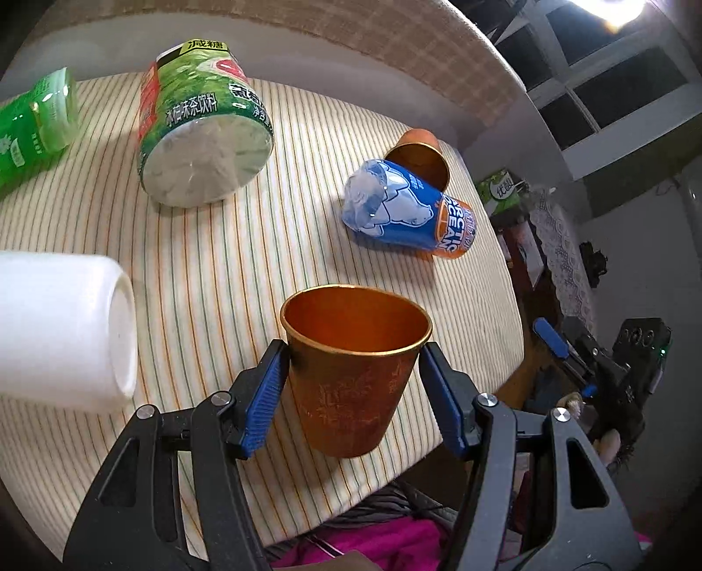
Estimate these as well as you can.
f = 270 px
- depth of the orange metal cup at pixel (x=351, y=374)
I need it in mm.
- In this image, the depth of the orange metal cup at pixel (x=351, y=374) is roughly 93 millimetres.
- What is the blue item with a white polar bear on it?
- A drink bottle
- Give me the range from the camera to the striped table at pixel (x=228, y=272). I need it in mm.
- The striped table at pixel (x=228, y=272) sits 162 millimetres from the camera.
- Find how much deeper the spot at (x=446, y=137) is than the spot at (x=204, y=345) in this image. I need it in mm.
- The extra depth of the spot at (x=446, y=137) over the spot at (x=204, y=345) is 346 millimetres.
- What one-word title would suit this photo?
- Grasping
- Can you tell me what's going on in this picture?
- A black gripper with blue pads is positioned around a copper-coloured cup over a striped surface, with several bottles and other containers lying nearby.
